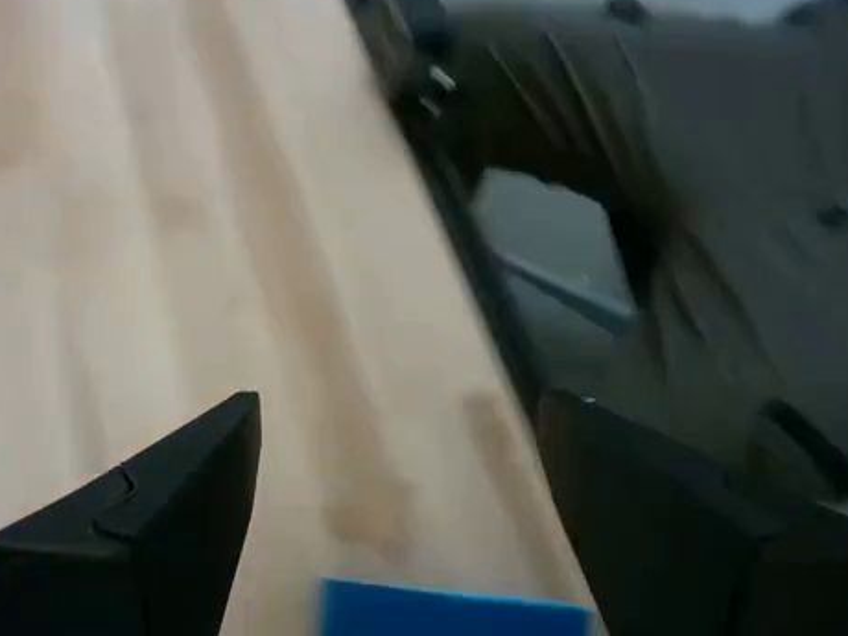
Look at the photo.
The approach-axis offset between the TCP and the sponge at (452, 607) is 0.078 m.
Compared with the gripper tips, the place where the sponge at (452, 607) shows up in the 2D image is lower.
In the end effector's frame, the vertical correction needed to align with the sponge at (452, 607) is 0.129 m down.
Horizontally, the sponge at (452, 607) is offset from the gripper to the right.
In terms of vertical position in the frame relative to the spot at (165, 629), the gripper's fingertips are further up.
